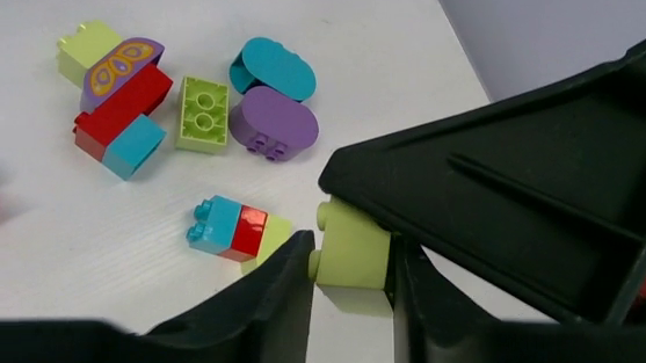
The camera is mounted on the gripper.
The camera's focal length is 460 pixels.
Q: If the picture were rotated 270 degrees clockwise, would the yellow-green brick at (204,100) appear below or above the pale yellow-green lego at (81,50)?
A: Above
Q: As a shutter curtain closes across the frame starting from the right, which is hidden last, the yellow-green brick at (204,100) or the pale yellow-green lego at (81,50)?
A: The pale yellow-green lego
